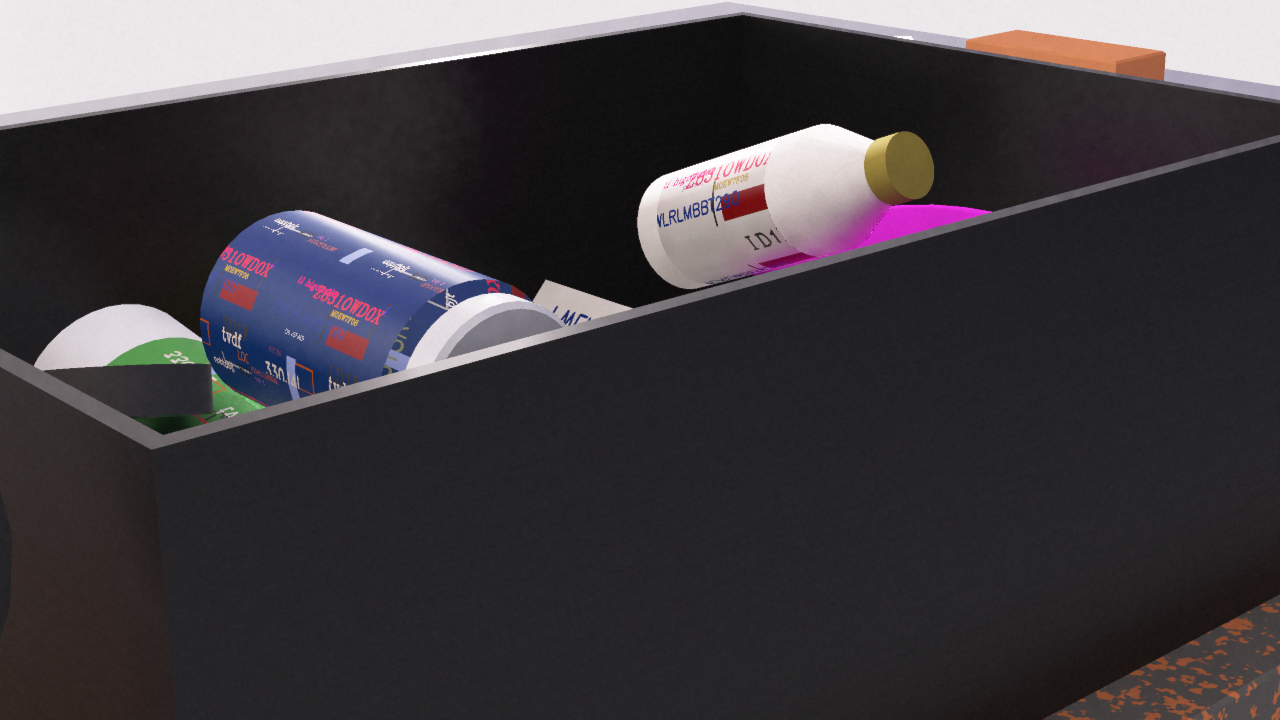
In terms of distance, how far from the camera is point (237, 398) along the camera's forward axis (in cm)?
82.2

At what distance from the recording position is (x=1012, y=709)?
2.665 feet

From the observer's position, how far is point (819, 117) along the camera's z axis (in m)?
1.139

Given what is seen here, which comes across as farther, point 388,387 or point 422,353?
point 422,353

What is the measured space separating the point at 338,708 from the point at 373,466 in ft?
0.236

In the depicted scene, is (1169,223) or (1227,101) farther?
(1227,101)

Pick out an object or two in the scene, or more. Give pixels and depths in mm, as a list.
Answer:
- bottle [778,203]: 900 mm

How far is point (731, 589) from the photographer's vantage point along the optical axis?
0.681m

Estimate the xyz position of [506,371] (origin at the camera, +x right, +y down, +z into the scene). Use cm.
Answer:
(-3.9, 0.3, 59.1)

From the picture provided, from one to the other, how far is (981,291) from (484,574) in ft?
0.759

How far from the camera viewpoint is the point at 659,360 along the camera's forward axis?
632 millimetres

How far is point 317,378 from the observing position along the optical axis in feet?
2.154

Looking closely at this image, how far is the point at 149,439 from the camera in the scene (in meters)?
0.525

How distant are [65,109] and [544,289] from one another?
188.81 inches

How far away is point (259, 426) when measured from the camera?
538 millimetres

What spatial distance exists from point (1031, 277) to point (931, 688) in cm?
16.1

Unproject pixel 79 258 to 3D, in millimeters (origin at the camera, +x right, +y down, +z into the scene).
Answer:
(-256, -46, 924)

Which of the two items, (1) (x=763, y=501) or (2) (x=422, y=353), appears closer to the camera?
(2) (x=422, y=353)
